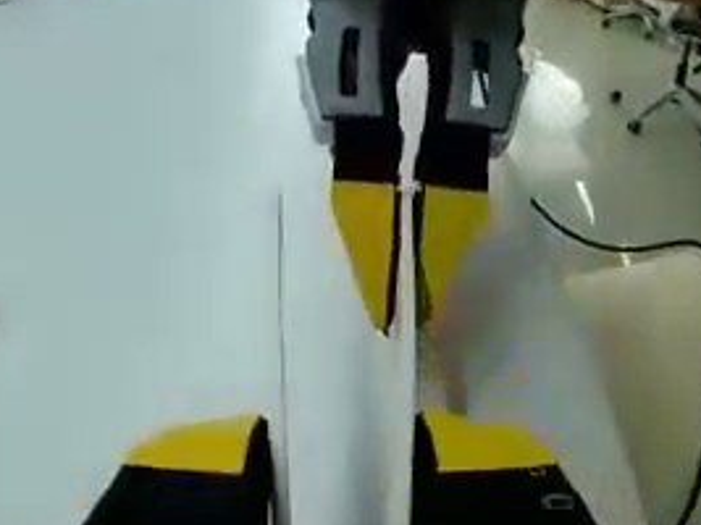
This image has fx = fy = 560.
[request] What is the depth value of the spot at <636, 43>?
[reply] roughly 300.5 cm
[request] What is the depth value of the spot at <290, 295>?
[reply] roughly 25.4 cm
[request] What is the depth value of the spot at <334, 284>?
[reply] roughly 26.0 cm
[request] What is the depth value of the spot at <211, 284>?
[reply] roughly 25.9 cm
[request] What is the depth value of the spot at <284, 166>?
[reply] roughly 34.5 cm
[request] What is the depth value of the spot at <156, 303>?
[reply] roughly 24.7 cm
